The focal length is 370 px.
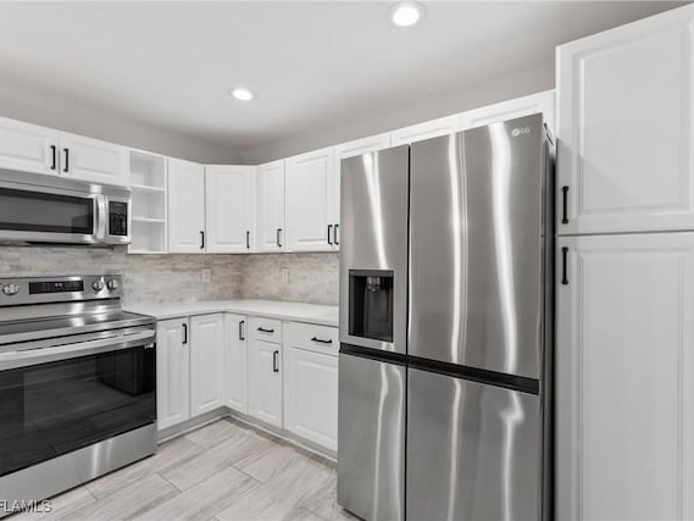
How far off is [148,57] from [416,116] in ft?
5.79

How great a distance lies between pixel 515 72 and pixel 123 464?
3521 mm

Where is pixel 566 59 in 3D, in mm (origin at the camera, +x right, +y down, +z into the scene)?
(916, -838, 1500)

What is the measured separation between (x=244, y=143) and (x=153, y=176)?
98 cm

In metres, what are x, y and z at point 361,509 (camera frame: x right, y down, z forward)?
(0.08, 1.29, 1.89)

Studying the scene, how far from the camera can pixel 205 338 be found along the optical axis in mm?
2934

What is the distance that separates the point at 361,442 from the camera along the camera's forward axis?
1893 millimetres

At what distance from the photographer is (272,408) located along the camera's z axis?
9.07ft

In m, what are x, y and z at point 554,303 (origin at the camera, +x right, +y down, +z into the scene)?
(0.88, 0.18, 1.53)

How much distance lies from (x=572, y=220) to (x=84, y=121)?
3.38 meters

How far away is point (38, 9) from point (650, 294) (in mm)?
2888

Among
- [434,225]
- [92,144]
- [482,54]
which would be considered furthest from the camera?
[92,144]

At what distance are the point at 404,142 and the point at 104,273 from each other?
2.49 m

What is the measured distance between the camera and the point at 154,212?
3.16 meters

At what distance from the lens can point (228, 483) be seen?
7.37 ft

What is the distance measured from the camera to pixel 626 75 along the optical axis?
4.49ft

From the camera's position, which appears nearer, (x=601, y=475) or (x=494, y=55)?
(x=601, y=475)

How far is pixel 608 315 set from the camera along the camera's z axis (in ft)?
4.62

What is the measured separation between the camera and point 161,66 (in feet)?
7.29

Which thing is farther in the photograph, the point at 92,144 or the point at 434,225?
the point at 92,144

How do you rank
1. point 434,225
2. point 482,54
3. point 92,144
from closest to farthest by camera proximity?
1. point 434,225
2. point 482,54
3. point 92,144

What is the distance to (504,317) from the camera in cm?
144
